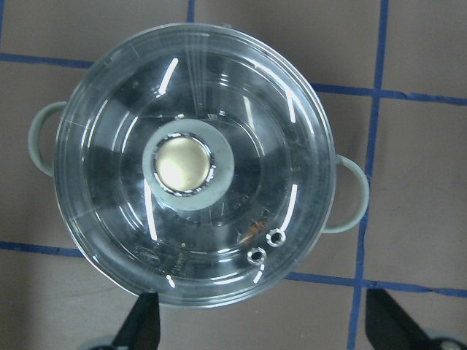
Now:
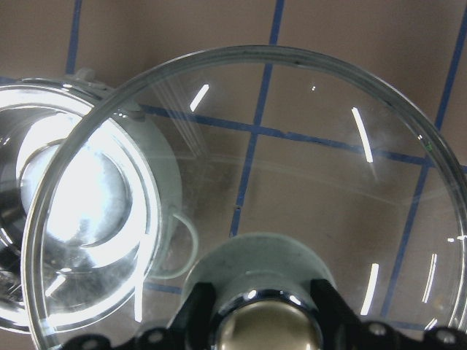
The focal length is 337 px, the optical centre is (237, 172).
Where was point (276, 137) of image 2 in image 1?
[399, 99]
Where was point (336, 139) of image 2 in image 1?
[463, 95]
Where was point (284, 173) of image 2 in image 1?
[412, 136]
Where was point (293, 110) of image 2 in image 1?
[414, 70]
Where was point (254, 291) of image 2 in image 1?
moved
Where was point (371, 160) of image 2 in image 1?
out of view
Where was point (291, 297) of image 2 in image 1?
moved
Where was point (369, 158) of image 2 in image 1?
out of view
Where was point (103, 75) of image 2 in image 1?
hidden
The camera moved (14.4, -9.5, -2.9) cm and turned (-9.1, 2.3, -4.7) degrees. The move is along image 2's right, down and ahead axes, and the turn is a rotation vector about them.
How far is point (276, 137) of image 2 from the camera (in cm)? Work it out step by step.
In image 1: (399, 99)
Lens distortion: small
With the camera's turn undone = (399, 99) rotated by (9.1, -2.3, 4.7) degrees = (397, 56)
Parallax in x = 397 − 276 = 121 px
Pixels from centre = 397 − 237 = 160 px
Depth = (focal length × move right − pixels from centre × move ahead) / parallax = (337 × 14.4 − 160 × (-2.9)) / 121 = (4852.8 − (-464)) / 121 = 5316.8 / 121 = 43.9 cm
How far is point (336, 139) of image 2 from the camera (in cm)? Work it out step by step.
In image 1: (463, 95)
Lens distortion: small
With the camera's turn undone = (463, 95) rotated by (9.1, -2.3, 4.7) degrees = (461, 58)
Parallax in x = 461 − 336 = 125 px
Pixels from centre = 461 − 237 = 224 px
Depth = (focal length × move right − pixels from centre × move ahead) / parallax = (337 × 14.4 − 224 × (-2.9)) / 125 = (4852.8 − (-649.6)) / 125 = 5502.4 / 125 = 44.0 cm
